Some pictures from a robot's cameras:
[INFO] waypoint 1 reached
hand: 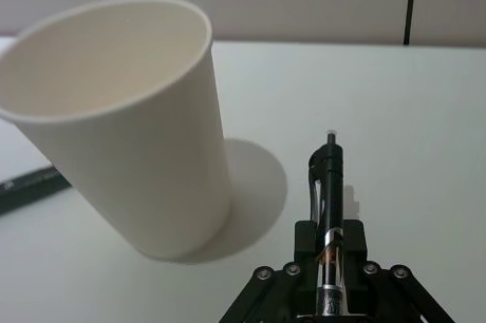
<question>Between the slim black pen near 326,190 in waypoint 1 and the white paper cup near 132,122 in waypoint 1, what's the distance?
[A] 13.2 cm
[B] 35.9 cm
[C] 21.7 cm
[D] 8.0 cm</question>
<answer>[D] 8.0 cm</answer>
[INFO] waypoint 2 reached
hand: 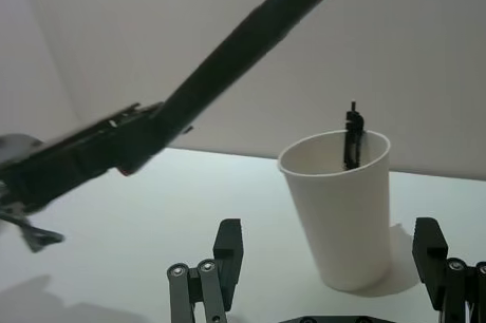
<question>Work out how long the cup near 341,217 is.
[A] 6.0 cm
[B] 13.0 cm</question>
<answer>[B] 13.0 cm</answer>
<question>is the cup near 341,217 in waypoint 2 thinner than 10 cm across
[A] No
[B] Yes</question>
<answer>[B] Yes</answer>
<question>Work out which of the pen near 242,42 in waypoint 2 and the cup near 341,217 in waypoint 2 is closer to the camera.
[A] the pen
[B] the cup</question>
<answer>[A] the pen</answer>
